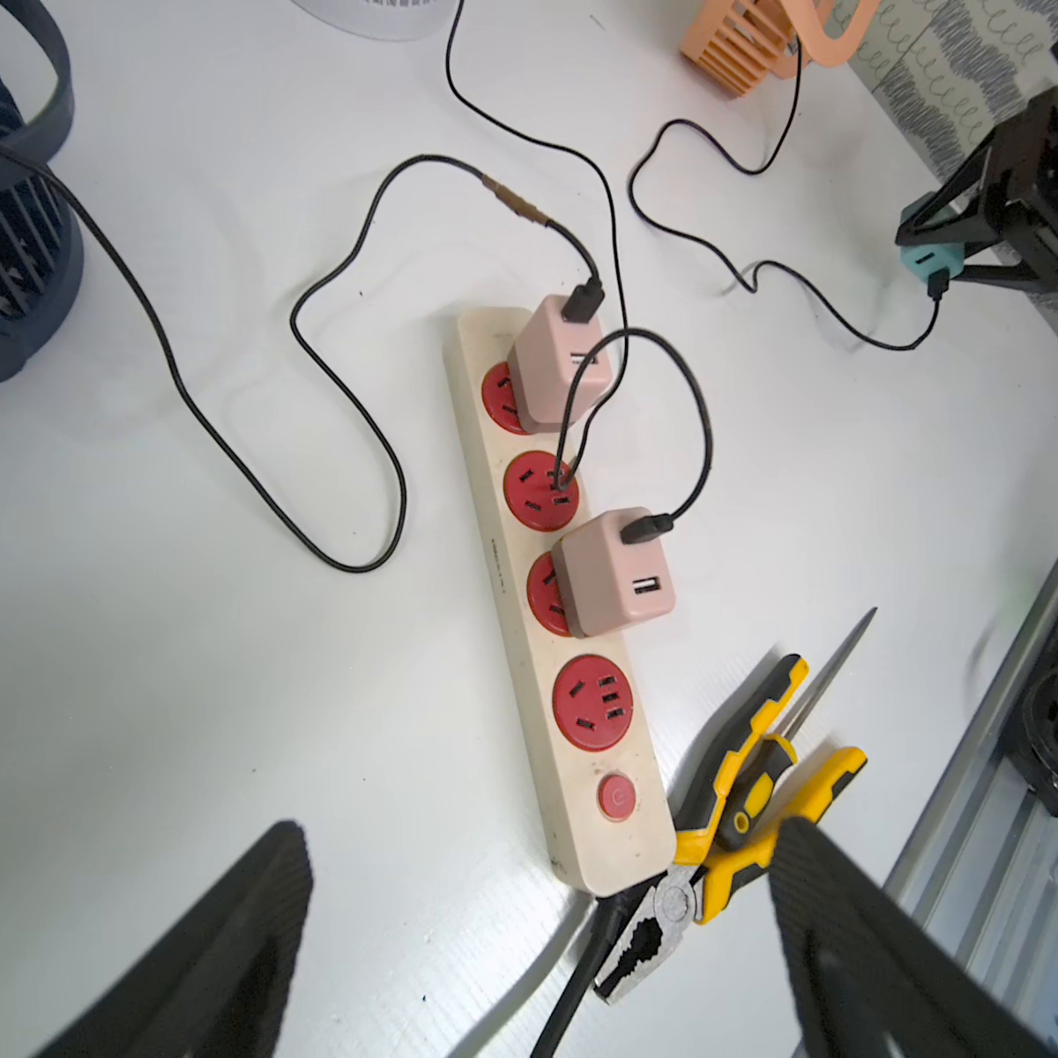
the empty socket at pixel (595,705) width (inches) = 1.4
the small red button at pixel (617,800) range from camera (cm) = 23.4
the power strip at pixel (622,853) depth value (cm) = 23.0
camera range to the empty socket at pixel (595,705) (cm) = 24.3
